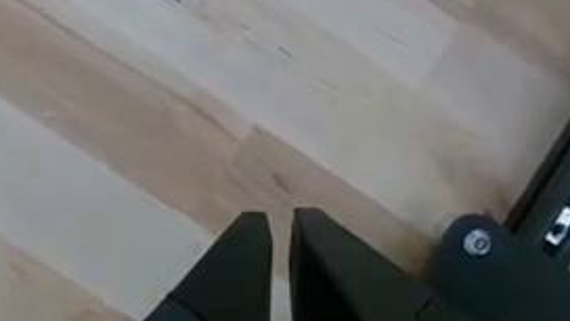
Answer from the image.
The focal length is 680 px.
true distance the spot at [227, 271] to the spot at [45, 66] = 7 inches
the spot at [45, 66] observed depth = 10 inches
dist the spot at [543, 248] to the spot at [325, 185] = 3 inches
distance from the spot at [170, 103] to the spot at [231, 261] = 7 inches
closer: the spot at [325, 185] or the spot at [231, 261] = the spot at [231, 261]
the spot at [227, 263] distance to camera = 3 inches
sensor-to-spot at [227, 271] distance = 3 inches
